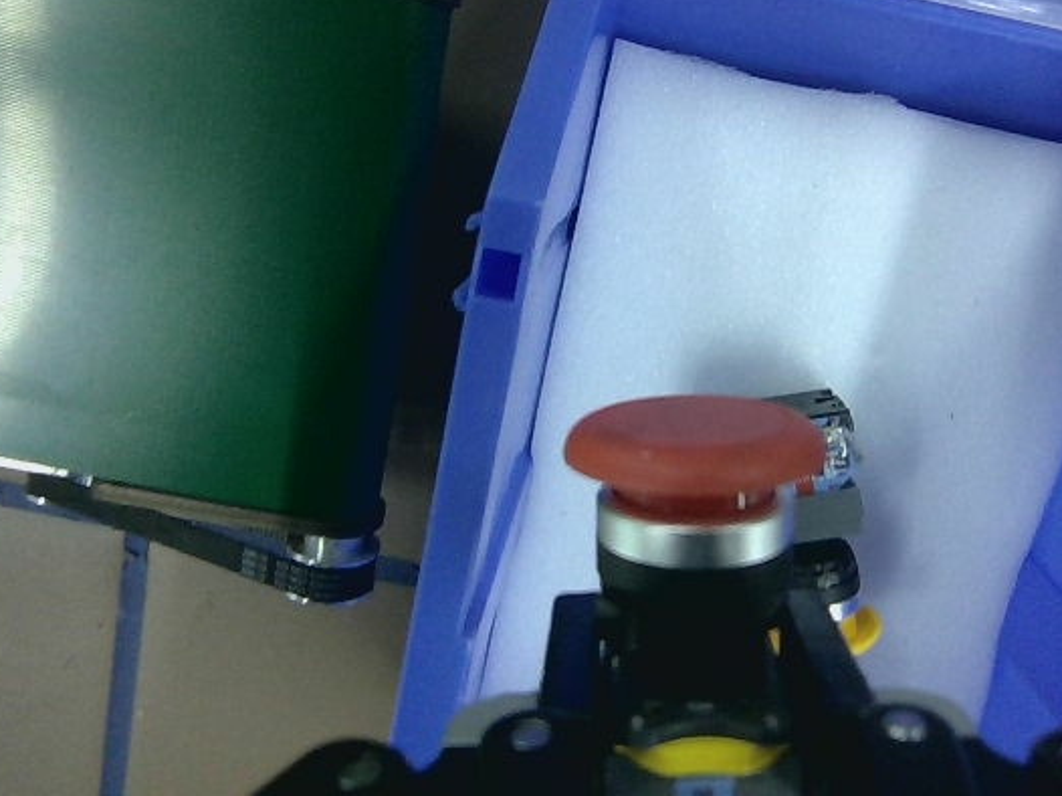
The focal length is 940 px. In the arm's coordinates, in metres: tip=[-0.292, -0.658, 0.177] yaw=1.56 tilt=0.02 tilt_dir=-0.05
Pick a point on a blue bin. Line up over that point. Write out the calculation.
Blue bin: pixel (1012, 33)
Spot straight below the gripper: (689, 651)
Gap right in the image ≈ 0.096 m
Gap up in the image ≈ 0.118 m
Image right, in the arm's axes = (cos(yaw), sin(yaw)) = (cos(1.56), sin(1.56)) = (0.011, 1.000)
Image up, in the arm's axes = (-sin(yaw), cos(yaw)) = (-1.000, 0.011)
Move = gap right × image right + gap up × image up = 0.096 × (0.011, 1.000) + 0.118 × (-1.000, 0.011) = (-0.117, 0.097) m
Target = tip + move = (-0.292, -0.658) + (-0.117, 0.097) = (-0.409, -0.561) m
Distance to move = √((-0.117)² + 0.097²) = 0.152 m
Lined up before moving (within 0.02 m)? 0.152 ≥ 0.02, so no
